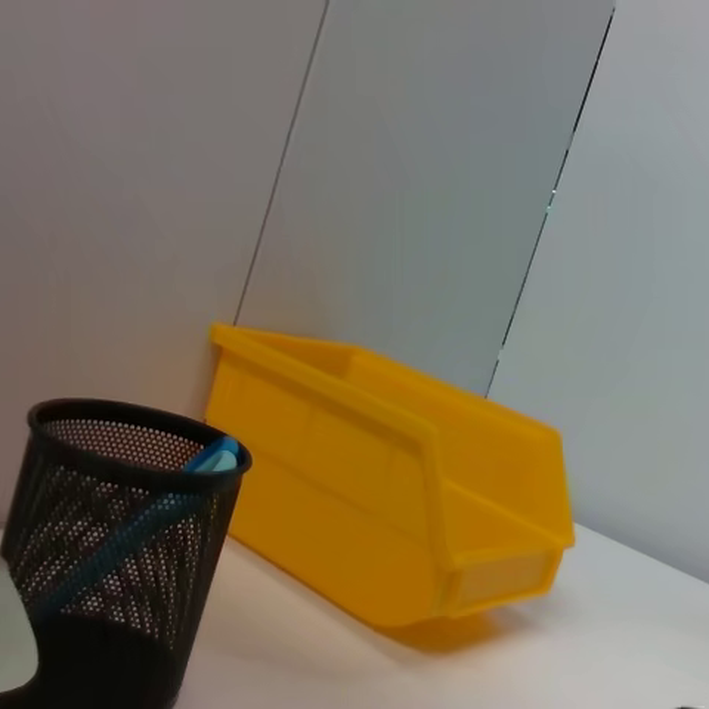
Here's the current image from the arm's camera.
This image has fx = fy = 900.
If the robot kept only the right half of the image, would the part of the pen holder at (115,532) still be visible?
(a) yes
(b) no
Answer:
(b) no
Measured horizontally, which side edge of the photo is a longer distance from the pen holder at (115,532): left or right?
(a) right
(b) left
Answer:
(a) right
